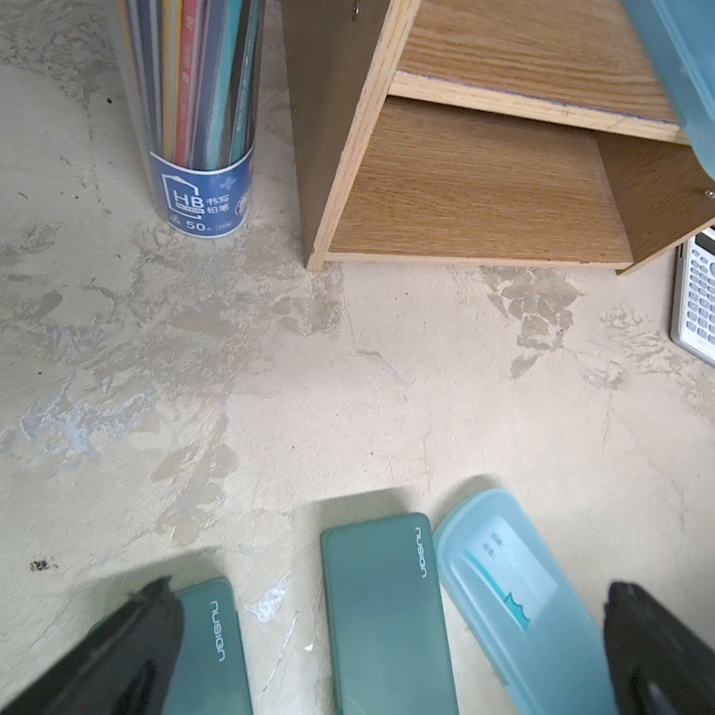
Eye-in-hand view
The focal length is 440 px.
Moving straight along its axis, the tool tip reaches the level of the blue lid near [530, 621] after five inches.
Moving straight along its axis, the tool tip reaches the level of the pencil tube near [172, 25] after six inches.
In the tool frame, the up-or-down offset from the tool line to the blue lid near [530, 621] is eight inches down.
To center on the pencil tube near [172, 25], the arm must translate left.
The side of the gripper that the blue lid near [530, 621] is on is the right.
